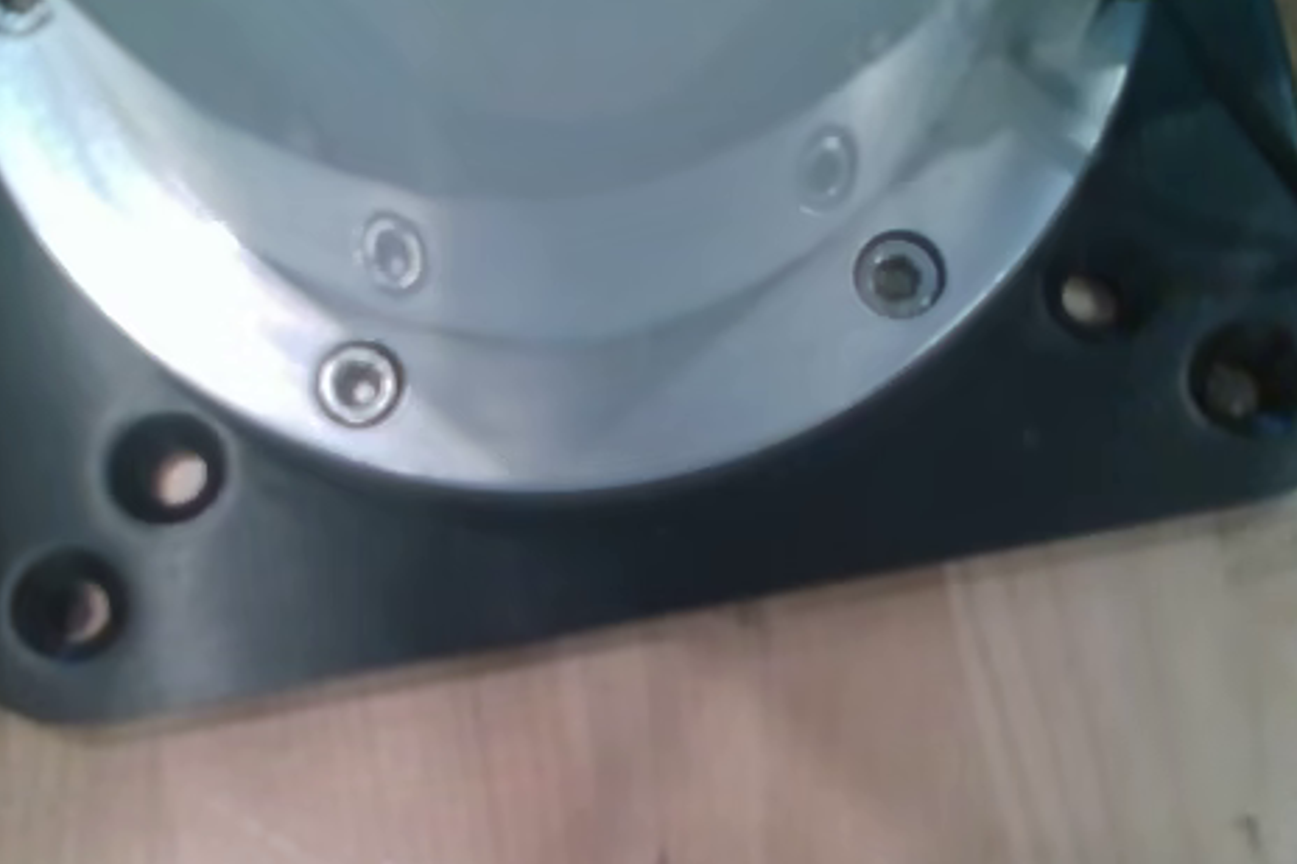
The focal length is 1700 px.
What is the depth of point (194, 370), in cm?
16.3
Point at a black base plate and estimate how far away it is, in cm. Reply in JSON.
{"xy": [1032, 432], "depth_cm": 17.3}
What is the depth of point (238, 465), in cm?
17.7
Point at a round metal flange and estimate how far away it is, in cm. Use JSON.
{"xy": [661, 325], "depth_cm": 13.4}
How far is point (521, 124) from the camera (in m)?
0.09
